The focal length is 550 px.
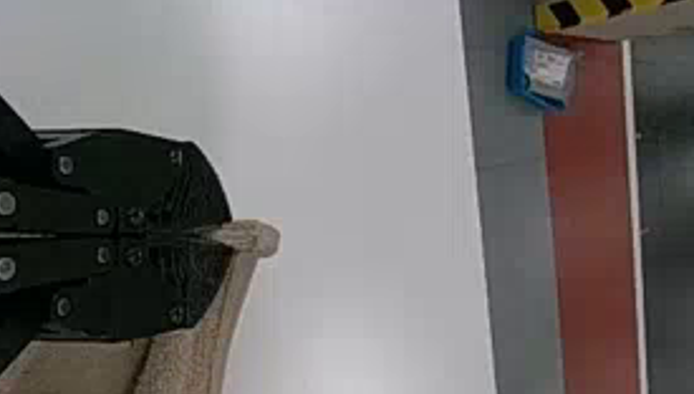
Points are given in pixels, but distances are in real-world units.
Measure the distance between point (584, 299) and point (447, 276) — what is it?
2136 millimetres

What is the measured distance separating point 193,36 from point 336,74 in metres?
0.104

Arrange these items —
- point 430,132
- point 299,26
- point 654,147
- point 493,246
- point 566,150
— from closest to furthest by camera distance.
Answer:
1. point 299,26
2. point 430,132
3. point 493,246
4. point 566,150
5. point 654,147

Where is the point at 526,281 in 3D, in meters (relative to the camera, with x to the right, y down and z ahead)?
(0.687, 0.323, 2.011)

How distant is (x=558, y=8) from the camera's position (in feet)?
6.544

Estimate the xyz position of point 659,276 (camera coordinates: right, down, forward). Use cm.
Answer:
(183.9, 46.2, 298.3)

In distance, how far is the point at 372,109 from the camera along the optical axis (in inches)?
16.71

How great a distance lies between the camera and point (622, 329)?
2611 millimetres

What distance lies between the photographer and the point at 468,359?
48.8 centimetres

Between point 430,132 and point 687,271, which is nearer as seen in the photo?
point 430,132

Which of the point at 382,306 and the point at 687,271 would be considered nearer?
the point at 382,306

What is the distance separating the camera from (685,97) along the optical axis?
3.285 m

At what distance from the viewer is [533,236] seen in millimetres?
2055

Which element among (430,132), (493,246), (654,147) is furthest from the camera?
(654,147)

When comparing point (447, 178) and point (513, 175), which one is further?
point (513, 175)

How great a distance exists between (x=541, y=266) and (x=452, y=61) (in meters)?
1.788

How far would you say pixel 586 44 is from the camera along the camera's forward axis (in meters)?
2.385

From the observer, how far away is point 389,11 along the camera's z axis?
43.7 centimetres

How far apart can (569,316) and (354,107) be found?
213.2cm

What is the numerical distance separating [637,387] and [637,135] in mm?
1370

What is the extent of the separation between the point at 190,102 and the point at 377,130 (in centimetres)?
14.4

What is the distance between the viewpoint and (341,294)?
1.314 feet

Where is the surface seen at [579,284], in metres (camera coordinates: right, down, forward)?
(1.029, 0.383, 2.294)
